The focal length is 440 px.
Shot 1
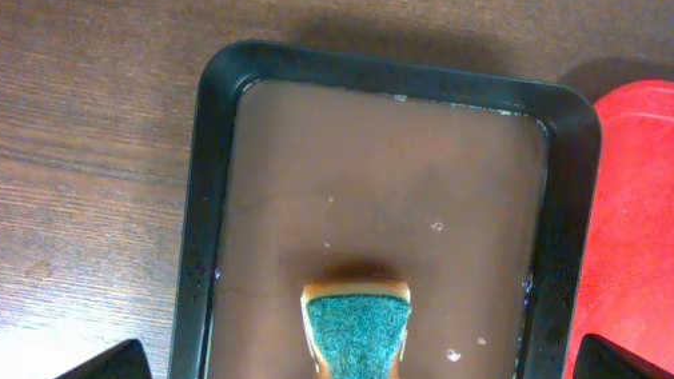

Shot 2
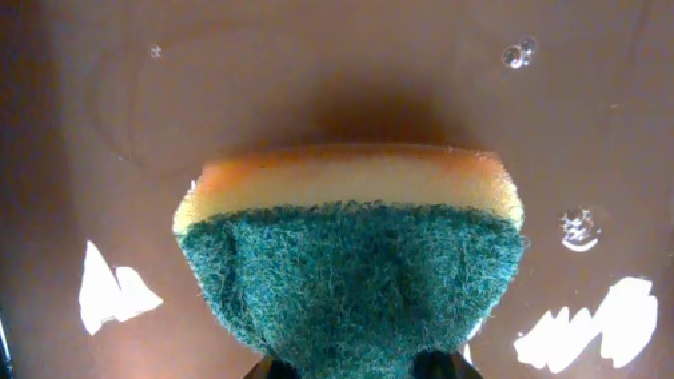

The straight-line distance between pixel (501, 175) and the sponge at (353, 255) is 32mm.
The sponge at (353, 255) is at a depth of 69mm.
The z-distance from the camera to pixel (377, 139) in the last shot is 84mm.
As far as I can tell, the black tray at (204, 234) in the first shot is 219mm from the camera.
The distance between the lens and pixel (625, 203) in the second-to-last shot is 233mm.
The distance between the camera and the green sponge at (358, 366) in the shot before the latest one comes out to 207mm.
